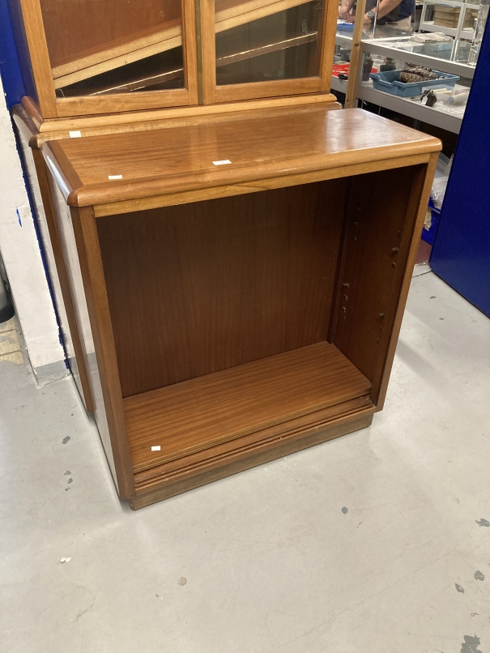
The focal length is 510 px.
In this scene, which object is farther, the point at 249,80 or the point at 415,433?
the point at 415,433

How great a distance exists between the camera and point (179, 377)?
5.52 ft

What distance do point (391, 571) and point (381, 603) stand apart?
0.09 metres

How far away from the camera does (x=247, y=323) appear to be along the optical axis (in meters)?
1.70

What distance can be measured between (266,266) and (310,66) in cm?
57

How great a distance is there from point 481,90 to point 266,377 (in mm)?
1415

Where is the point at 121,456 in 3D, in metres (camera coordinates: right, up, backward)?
(-0.31, -0.32, -1.26)

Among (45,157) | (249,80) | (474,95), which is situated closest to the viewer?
(45,157)

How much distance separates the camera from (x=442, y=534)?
1.38 m

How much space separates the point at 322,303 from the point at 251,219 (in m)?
0.45

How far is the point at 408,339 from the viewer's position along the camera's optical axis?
2080 millimetres

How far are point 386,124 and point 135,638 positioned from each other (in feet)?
4.51

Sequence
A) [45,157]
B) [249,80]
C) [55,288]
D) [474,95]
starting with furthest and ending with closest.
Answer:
[474,95] > [55,288] > [249,80] > [45,157]

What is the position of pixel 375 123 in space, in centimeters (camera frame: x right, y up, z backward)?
(34, 53, -133)

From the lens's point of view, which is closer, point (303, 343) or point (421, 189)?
point (421, 189)

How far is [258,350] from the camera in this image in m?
1.78

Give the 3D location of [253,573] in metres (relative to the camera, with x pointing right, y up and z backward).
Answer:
(0.02, -0.61, -1.28)

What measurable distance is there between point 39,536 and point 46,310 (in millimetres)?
688

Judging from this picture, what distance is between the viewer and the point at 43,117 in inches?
45.1

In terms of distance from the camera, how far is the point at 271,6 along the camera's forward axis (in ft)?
4.17

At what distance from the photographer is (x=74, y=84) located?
115 cm

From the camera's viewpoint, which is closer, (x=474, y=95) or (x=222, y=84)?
(x=222, y=84)

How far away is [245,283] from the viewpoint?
161cm
